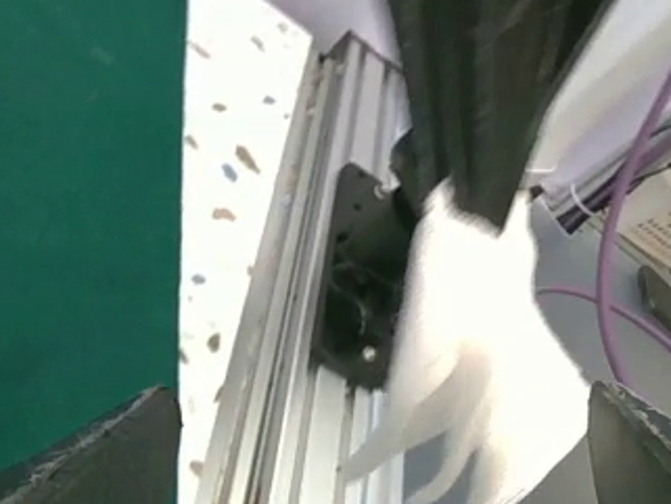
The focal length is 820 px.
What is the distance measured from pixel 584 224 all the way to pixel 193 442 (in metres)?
0.59

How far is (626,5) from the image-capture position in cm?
40.2

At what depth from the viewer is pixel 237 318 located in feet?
1.62

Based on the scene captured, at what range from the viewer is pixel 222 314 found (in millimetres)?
487

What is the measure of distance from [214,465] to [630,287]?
2.000ft

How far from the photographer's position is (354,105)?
2.392 ft

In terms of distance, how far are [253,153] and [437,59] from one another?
47.2cm

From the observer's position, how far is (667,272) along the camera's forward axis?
0.98 m

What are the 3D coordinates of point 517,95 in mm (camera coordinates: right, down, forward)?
(32, -27, 140)

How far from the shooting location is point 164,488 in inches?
5.62

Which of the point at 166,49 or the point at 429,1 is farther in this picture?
the point at 166,49

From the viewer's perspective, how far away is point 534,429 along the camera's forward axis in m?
0.16

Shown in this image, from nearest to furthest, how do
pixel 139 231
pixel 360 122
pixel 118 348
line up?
1. pixel 118 348
2. pixel 139 231
3. pixel 360 122

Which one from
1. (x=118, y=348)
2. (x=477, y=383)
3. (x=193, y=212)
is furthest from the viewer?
(x=193, y=212)

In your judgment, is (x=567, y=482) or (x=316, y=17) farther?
(x=316, y=17)

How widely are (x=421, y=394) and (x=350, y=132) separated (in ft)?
1.86

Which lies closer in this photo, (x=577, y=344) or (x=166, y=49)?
(x=166, y=49)

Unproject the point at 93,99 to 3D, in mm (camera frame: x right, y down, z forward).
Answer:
(-146, -93, 516)

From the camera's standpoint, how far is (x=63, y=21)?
53.9 cm

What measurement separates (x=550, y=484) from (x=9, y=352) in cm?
38.8

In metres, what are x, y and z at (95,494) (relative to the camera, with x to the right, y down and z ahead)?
(-0.032, 0.032, 0.112)

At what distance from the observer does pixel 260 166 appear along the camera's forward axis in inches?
23.36

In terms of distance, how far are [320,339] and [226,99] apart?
0.20 metres
